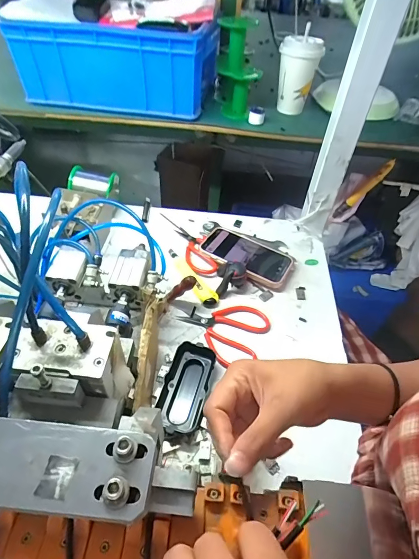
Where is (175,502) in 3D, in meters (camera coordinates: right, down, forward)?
(-0.021, 0.136, 0.207)

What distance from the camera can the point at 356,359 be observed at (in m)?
0.59

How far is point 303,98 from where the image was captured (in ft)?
2.09

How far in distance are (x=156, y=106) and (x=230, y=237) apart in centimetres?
26.5

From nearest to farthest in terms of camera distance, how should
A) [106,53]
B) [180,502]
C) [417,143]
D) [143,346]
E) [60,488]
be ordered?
[60,488], [180,502], [143,346], [106,53], [417,143]

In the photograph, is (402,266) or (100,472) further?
(402,266)

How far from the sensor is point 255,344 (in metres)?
0.47

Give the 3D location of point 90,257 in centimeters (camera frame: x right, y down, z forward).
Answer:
(-14.7, -2.7, 42.2)

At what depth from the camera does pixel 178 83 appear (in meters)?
0.57

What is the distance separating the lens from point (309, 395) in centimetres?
24.9

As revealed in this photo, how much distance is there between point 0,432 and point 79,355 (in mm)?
66

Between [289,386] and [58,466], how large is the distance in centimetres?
15.6

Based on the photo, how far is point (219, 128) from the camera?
1.961 ft

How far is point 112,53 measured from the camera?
54.8 centimetres

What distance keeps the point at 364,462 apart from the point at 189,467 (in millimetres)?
175

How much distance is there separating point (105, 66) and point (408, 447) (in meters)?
0.65

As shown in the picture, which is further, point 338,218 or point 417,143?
point 338,218

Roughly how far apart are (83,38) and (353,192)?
669 millimetres

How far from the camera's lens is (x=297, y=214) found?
977 mm

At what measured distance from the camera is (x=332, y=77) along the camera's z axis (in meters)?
0.78

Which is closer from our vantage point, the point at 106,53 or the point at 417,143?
the point at 106,53

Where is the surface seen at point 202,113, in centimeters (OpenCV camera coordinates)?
(-1.3, -29.6, 60.6)

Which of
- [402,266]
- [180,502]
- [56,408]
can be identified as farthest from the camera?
[402,266]
